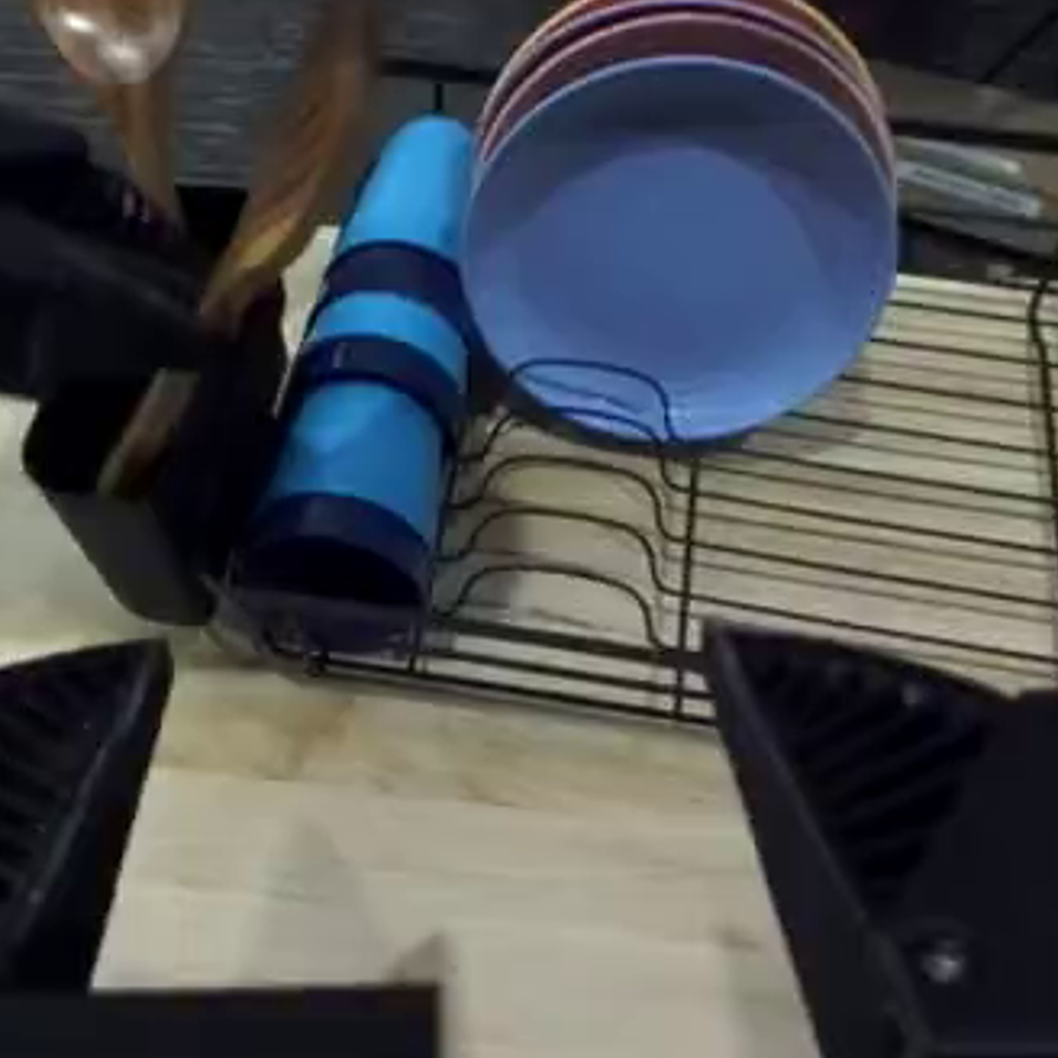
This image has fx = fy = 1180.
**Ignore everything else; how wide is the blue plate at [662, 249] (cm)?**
The blue plate at [662, 249] is approximately 17.2 centimetres in width.

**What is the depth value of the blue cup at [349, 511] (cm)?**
From where the picture was taken, the blue cup at [349, 511] is about 43.4 centimetres away.

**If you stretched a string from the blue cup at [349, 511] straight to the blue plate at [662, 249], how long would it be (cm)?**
In the real scene, the blue cup at [349, 511] and the blue plate at [662, 249] are separated by 18.4 centimetres, point to point.

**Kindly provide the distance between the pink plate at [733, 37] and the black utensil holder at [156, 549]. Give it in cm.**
Measured in 3D, the distance from the pink plate at [733, 37] to the black utensil holder at [156, 549] is 28.4 centimetres.

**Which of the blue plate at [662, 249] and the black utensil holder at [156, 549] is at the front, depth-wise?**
The blue plate at [662, 249] and the black utensil holder at [156, 549] differ in depth, and the closer of them is the black utensil holder.

